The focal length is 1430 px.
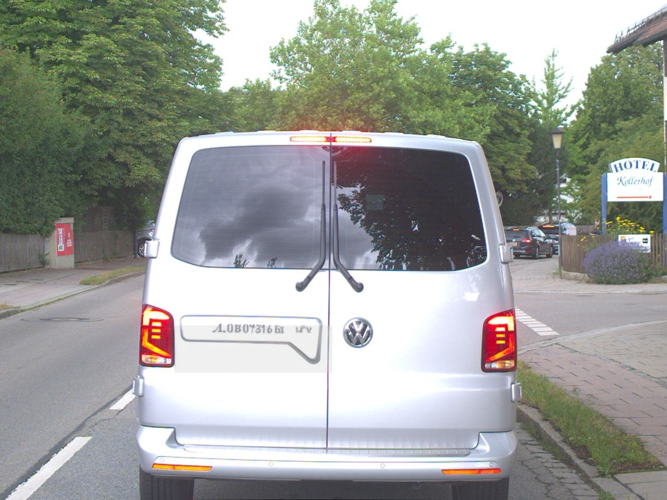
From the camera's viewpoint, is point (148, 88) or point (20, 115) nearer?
point (20, 115)

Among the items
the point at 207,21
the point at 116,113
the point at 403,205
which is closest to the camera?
the point at 403,205

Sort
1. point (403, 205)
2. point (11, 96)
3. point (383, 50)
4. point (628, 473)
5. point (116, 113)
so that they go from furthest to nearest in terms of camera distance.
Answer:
1. point (383, 50)
2. point (116, 113)
3. point (11, 96)
4. point (628, 473)
5. point (403, 205)

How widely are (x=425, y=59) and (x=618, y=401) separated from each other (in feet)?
227

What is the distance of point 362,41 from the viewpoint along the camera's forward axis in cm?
7975

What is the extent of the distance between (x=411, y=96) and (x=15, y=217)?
4450cm

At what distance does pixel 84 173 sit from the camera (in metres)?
44.4

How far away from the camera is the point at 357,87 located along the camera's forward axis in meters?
79.7

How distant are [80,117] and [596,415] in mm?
31877

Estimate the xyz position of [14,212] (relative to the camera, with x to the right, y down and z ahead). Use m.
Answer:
(-8.28, -0.98, 36.97)

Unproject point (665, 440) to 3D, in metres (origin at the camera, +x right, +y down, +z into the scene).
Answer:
(2.24, 1.28, 9.71)

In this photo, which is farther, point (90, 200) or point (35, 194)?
point (90, 200)

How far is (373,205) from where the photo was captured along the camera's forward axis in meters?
6.40

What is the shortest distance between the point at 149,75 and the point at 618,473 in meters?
39.1

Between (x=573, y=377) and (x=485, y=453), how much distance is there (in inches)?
284

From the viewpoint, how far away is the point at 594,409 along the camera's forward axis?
35.3ft

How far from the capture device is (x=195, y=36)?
48.3 metres

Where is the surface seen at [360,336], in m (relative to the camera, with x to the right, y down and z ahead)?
(0.12, 0.39, 6.38)

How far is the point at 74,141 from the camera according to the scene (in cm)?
4279

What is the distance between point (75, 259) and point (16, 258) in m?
6.37

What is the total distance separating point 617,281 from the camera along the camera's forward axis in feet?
107

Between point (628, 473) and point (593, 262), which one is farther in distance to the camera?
point (593, 262)

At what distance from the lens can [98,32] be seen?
150 ft
